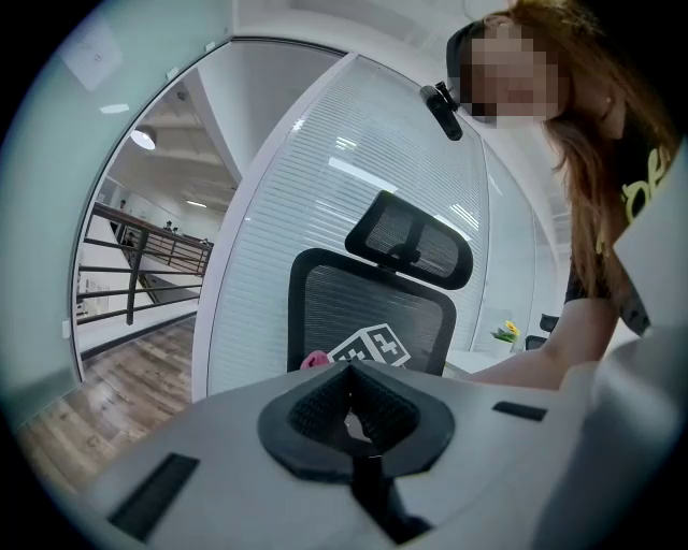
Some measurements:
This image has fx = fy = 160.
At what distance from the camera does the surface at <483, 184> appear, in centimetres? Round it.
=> Approximately 77 cm.
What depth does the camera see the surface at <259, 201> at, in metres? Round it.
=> Approximately 0.41 m.
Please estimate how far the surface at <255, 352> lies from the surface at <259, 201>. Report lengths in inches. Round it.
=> Approximately 17 in.
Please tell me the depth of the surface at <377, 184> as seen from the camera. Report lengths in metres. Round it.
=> Approximately 0.54 m.
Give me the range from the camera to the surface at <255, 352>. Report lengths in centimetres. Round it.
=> Approximately 40 cm.
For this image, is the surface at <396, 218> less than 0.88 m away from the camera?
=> Yes.
